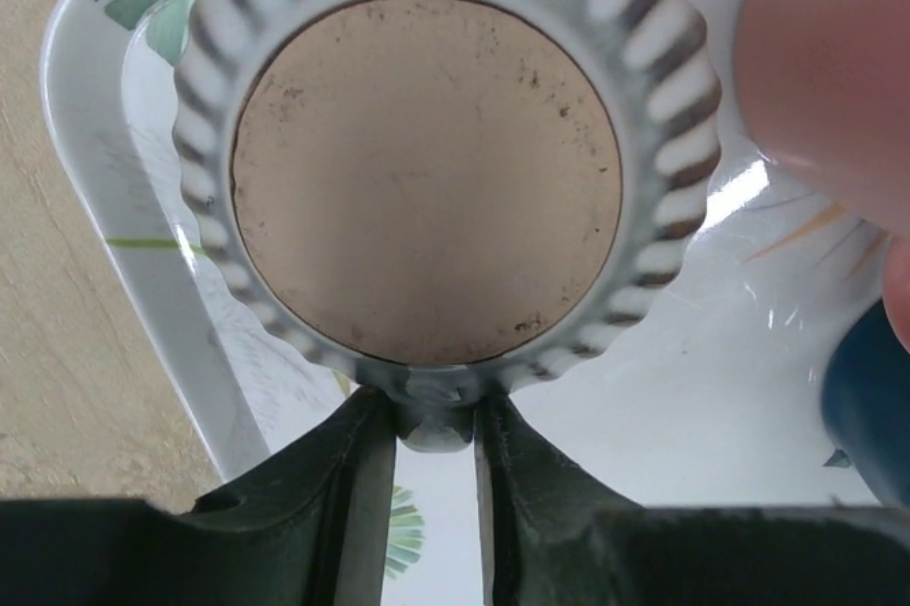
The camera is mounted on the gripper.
Input: To get farther from the pink mug located at <884, 40>, which way should the gripper slide sideways in the camera's view, right or left?
1. left 2. right
Output: 1
Input: To put the leaf-print tray located at <684, 416> at the image centre by sliding the object itself, should it move right or left?
1. right 2. left
Output: 2
Input: If the photo were flipped vertically, which side would the pink mug located at <884, 40> be on, right or left?
1. left 2. right
Output: 2
